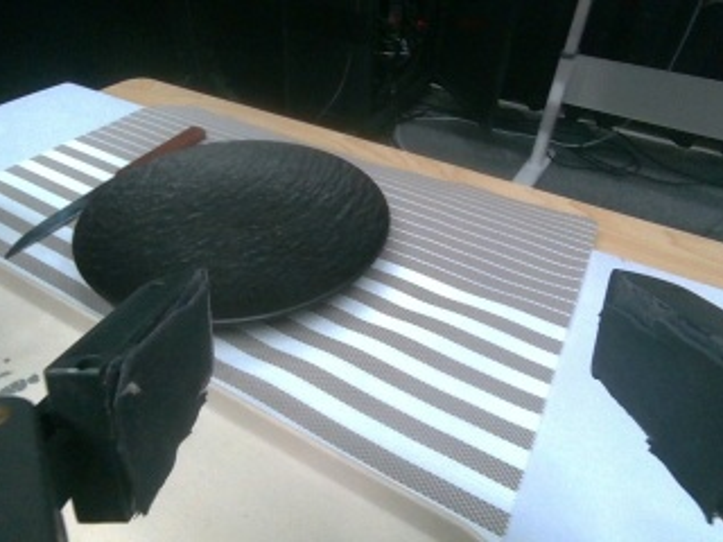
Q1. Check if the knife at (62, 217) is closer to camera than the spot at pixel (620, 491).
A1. No.

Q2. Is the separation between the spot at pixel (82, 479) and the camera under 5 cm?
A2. No.

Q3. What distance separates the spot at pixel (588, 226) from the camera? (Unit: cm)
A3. 39.3

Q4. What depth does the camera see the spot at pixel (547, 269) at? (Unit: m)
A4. 0.341

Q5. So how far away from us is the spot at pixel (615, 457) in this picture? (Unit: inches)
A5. 9.3

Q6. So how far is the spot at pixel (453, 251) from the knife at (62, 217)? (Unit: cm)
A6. 28.7

